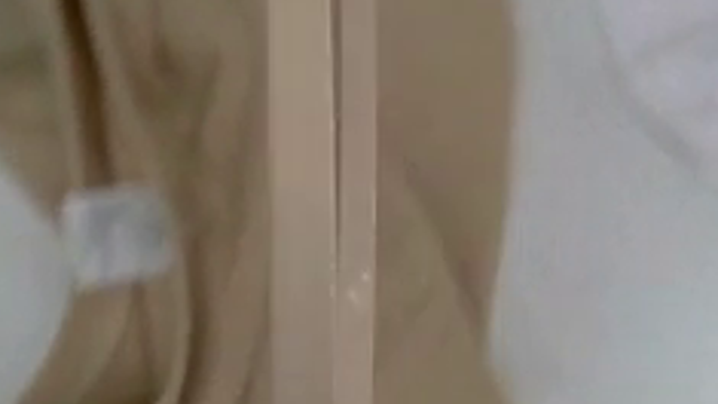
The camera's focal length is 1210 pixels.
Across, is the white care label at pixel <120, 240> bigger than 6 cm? no
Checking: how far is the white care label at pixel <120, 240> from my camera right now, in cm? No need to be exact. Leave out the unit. 43
